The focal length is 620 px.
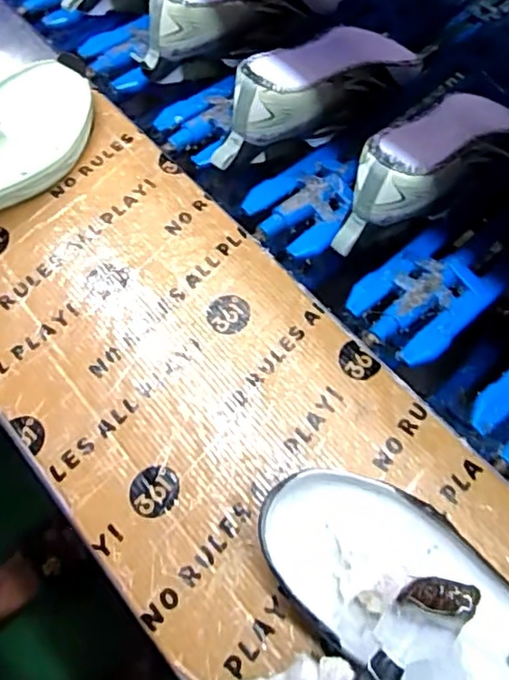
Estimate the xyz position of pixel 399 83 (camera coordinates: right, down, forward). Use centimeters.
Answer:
(14.7, -25.9, 59.3)

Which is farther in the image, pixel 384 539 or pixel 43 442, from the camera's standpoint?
pixel 43 442

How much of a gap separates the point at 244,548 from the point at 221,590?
0.091ft

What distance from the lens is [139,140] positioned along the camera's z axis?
55.7cm

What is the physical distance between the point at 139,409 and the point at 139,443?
0.025m

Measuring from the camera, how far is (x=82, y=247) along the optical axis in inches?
20.29

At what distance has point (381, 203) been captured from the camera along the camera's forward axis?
486 mm

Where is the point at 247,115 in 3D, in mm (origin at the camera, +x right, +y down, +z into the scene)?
(-6, -196, 522)

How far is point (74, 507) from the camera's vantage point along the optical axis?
43.5 cm

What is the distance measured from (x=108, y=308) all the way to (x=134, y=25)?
379 millimetres

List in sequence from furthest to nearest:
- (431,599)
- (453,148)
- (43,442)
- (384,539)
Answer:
(453,148) → (43,442) → (384,539) → (431,599)

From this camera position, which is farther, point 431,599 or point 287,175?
point 287,175

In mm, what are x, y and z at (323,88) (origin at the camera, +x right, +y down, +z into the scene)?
(62, -227, 533)

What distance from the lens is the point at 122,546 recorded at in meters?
0.425

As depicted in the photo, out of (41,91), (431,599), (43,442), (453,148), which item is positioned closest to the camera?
(431,599)

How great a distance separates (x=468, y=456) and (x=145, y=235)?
306 millimetres

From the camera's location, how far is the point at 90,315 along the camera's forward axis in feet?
1.606

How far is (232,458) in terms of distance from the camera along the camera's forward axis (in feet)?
1.458

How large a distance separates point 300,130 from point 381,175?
0.123m

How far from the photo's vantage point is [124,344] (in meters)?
0.479

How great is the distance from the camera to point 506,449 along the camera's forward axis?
18.52 inches

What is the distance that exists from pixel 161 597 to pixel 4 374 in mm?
196

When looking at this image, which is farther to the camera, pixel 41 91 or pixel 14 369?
pixel 41 91
